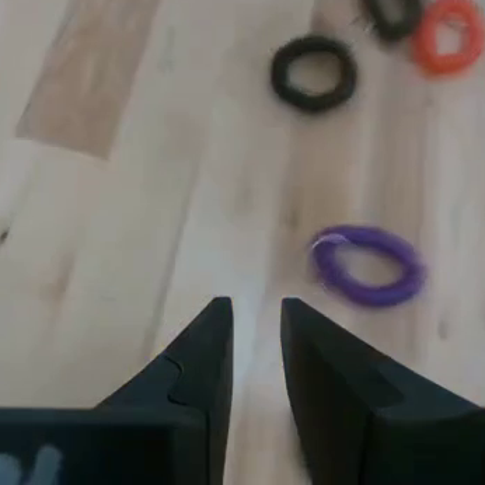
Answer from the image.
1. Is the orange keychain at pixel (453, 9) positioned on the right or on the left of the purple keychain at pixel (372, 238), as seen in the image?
Right
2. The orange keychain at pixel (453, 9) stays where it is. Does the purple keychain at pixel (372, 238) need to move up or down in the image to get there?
Up
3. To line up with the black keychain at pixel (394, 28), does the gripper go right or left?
Right
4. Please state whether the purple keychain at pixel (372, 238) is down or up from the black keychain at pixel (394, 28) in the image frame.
Down
